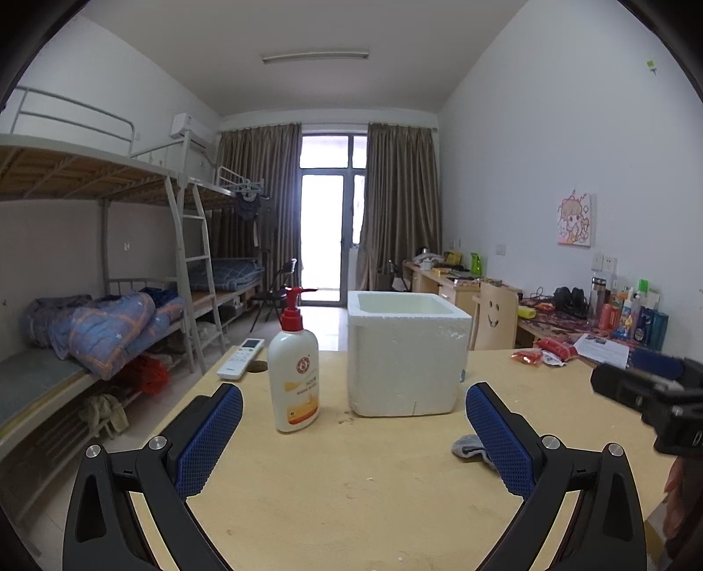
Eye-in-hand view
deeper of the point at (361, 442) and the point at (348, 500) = the point at (361, 442)
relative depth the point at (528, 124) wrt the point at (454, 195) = -5.6 ft
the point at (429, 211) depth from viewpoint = 11.6 ft
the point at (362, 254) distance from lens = 12.1 ft
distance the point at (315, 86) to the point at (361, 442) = 12.9 ft
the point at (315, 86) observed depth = 8.8 ft
